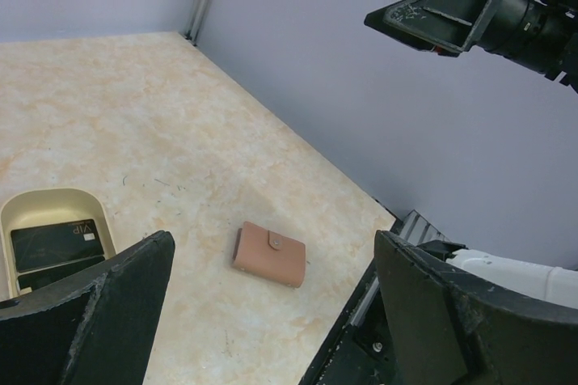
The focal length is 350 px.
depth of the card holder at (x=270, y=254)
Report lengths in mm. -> Roughly 502 millimetres.
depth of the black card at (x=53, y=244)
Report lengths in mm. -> Roughly 394 millimetres.
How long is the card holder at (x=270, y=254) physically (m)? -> Approximately 0.107 metres.
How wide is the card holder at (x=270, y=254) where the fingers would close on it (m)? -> That'd be about 0.069 metres.
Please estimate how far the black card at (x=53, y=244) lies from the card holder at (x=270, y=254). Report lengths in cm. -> That's roughly 27.0 centimetres.
